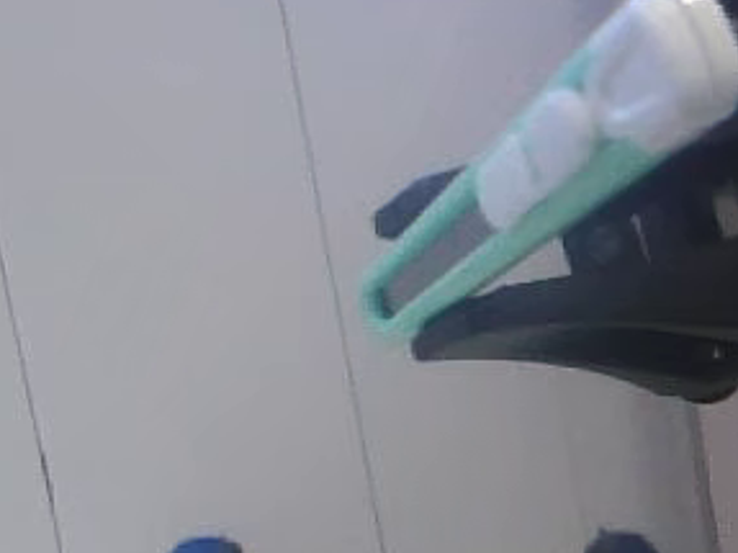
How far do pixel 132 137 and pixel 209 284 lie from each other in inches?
6.20

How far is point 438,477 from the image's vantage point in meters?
1.420

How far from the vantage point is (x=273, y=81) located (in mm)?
1272

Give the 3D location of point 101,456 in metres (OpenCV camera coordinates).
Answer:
(-0.240, 0.162, 1.139)

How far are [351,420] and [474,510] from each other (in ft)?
0.734

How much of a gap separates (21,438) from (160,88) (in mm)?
344

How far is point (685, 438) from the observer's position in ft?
5.693

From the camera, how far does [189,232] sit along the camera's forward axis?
120.4 centimetres

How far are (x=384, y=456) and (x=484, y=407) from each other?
0.165 metres

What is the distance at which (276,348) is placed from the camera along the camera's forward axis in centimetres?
126.7

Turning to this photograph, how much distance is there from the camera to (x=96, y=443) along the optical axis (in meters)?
1.136

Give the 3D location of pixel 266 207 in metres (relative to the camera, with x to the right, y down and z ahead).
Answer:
(-0.102, -0.069, 1.261)

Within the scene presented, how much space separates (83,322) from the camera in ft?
3.712

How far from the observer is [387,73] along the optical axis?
4.489ft

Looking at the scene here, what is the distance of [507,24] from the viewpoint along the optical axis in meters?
1.496

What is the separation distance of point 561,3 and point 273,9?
17.61 inches

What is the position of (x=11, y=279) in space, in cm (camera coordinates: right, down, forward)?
(-30.6, 0.2, 109.0)
